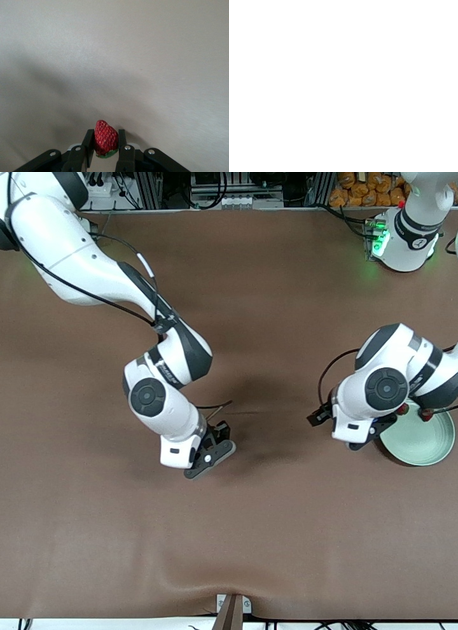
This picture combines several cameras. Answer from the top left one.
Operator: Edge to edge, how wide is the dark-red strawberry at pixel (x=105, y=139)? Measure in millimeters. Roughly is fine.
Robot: 24mm
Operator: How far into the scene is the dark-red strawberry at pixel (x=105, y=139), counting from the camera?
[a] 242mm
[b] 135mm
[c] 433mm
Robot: b
